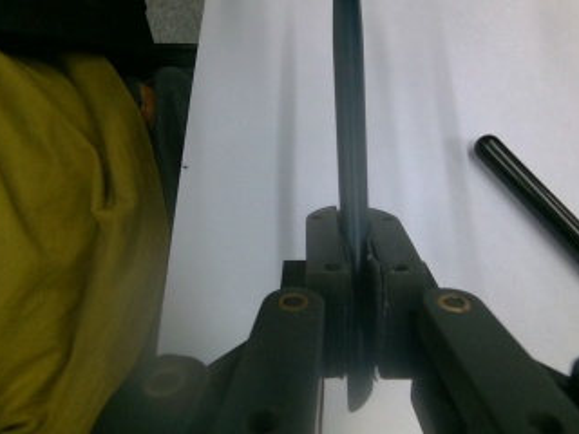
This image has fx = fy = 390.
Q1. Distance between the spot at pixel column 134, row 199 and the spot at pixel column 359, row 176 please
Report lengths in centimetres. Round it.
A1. 21 cm

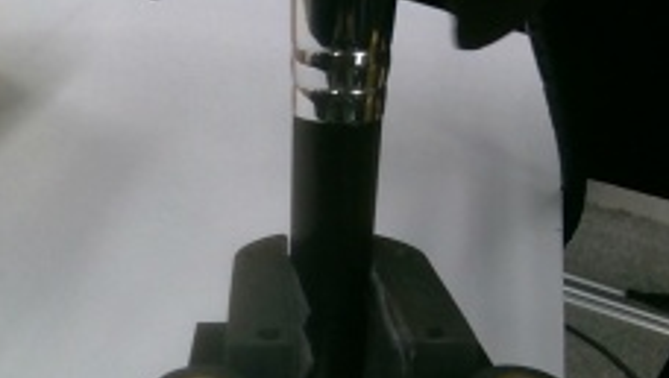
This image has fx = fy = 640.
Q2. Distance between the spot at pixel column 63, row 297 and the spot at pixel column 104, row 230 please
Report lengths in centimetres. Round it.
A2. 4 cm

